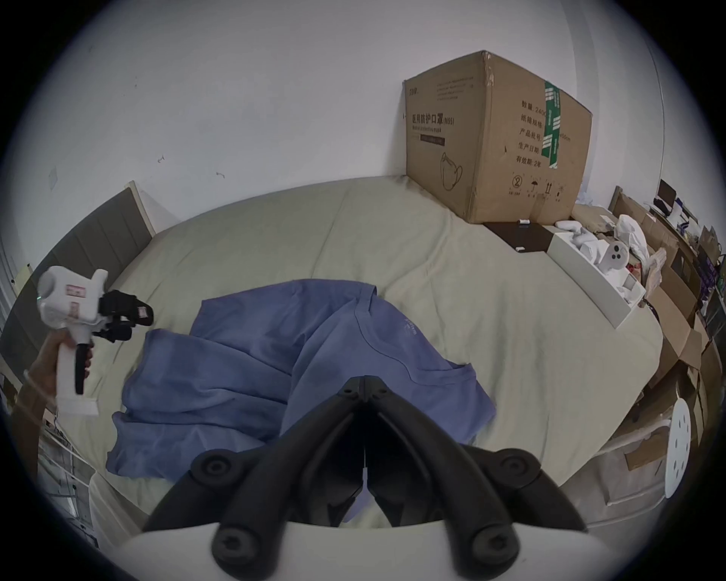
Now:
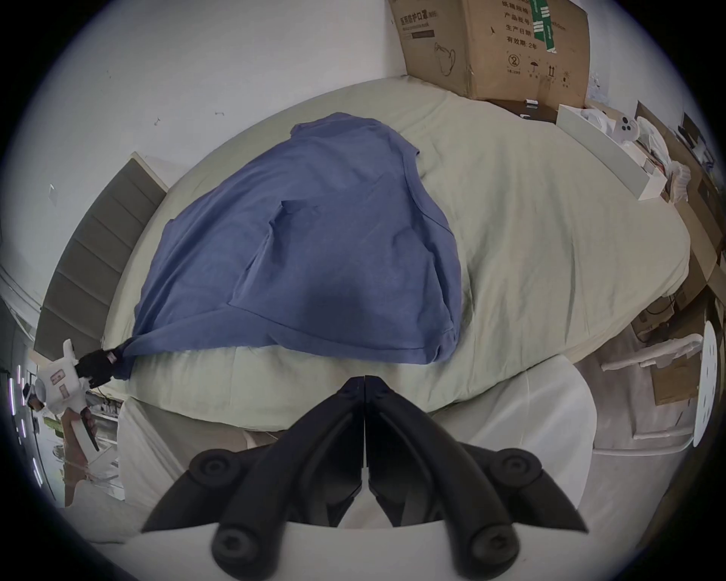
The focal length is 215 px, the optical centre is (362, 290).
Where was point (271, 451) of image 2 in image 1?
on the gripper
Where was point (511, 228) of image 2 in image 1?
[497, 419]
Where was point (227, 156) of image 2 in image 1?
[218, 231]
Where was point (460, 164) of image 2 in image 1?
[460, 337]
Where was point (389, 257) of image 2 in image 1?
hidden
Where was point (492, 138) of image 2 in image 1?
[490, 292]
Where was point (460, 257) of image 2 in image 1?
hidden
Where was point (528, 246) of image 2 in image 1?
[508, 436]
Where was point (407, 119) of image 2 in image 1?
[409, 255]
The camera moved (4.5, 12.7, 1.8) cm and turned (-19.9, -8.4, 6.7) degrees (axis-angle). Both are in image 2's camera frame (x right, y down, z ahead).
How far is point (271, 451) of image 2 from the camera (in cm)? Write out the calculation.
Match in image 1: it moves with the camera, so can't triangulate
Depth ≈ 5.0 cm
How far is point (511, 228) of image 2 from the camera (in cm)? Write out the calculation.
Match in image 1: (497, 419)
Lens distortion: too large to triangulate
Depth ≈ 18.3 cm
